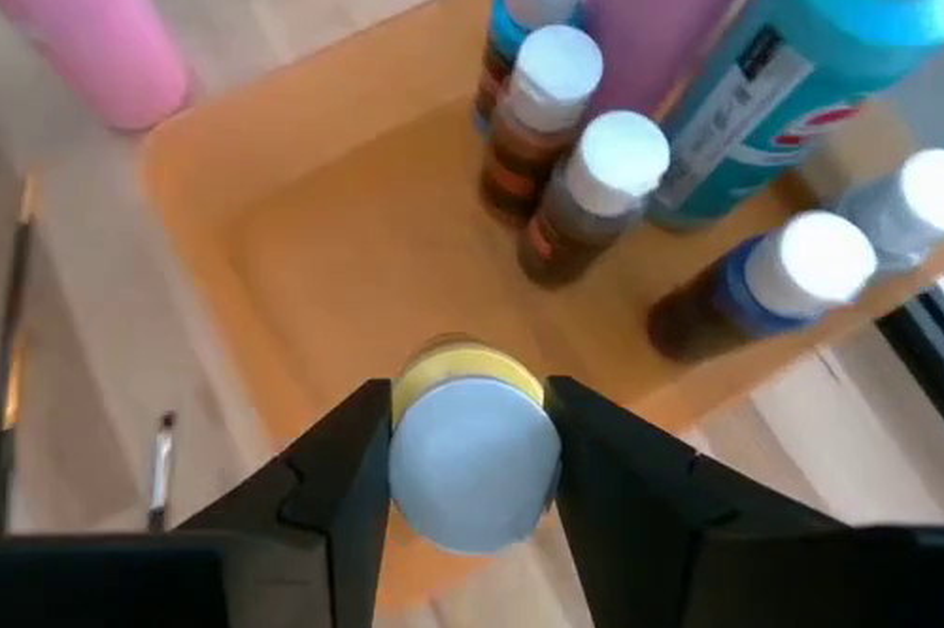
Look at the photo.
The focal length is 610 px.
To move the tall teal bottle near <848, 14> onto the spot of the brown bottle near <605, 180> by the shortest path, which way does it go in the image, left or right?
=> left
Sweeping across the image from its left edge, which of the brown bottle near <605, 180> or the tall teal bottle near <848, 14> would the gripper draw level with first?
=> the brown bottle
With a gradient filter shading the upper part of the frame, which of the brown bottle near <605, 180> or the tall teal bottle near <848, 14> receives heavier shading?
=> the tall teal bottle
